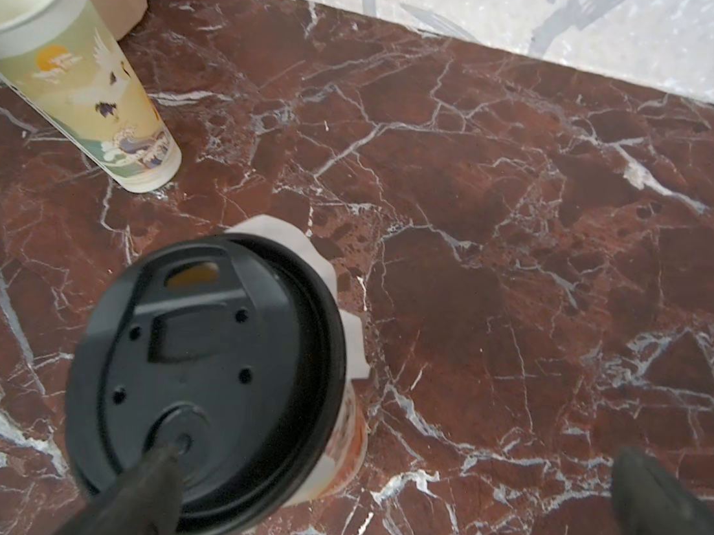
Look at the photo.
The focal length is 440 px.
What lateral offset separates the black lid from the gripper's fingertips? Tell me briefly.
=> Just about 5.5 cm left.
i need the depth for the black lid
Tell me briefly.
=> Depth: 13.0 cm.
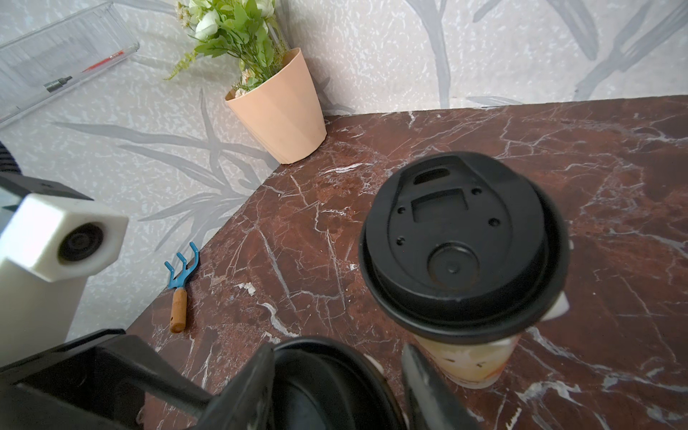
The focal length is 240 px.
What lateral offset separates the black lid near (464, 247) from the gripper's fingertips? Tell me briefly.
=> Just about 5.2 cm right.
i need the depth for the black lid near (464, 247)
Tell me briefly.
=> Depth: 9.9 cm.
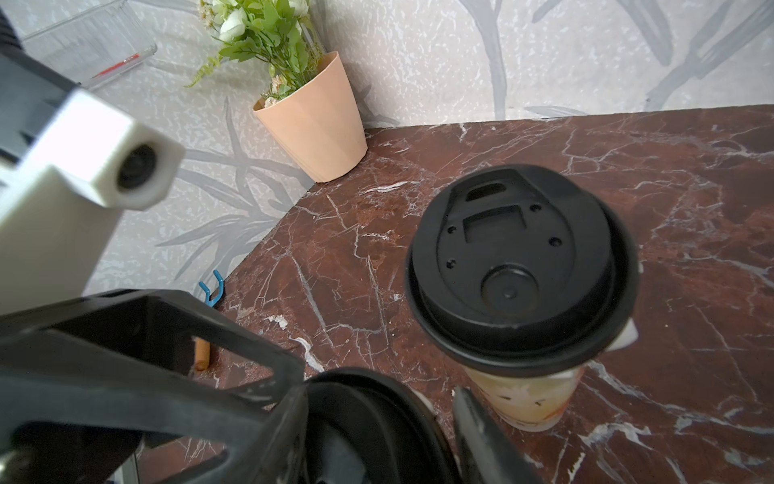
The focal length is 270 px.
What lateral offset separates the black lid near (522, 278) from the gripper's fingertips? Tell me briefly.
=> Just about 5.2 cm right.
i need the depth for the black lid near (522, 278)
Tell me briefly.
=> Depth: 9.9 cm.
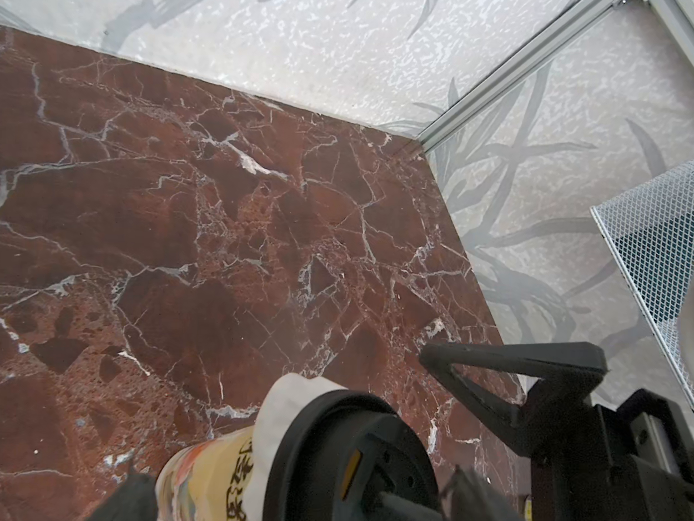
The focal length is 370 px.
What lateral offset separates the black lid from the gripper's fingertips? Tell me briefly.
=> Just about 1.8 cm right.
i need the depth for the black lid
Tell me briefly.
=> Depth: 13.9 cm.
